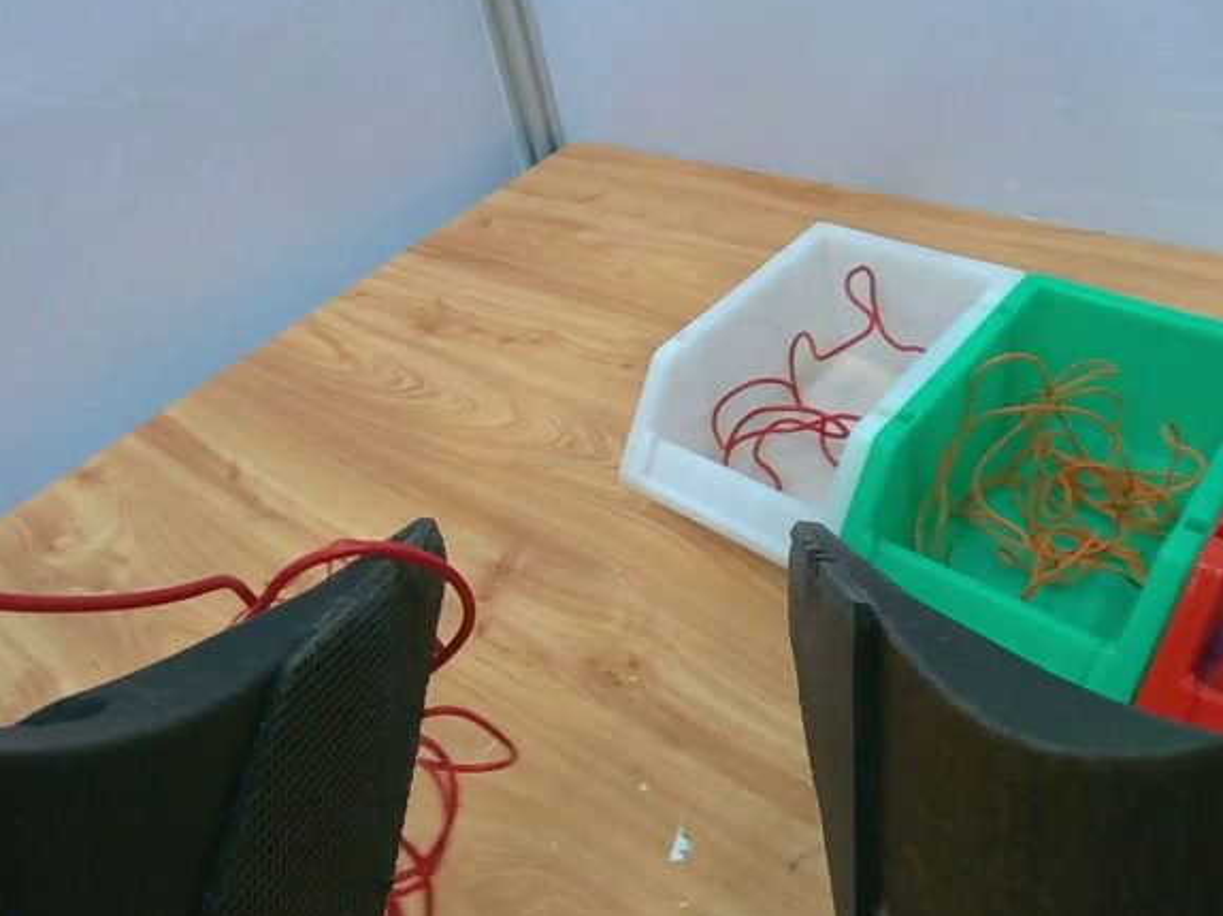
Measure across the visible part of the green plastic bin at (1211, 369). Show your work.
Actual size ≈ 11.9 cm
Opposite edges: (930, 381), (1213, 525)
Apparent size = √((1213 - 930)² + (525 - 381)²) = 318 px
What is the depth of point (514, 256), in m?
0.706
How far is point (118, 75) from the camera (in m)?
0.585
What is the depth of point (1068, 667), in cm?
32.5
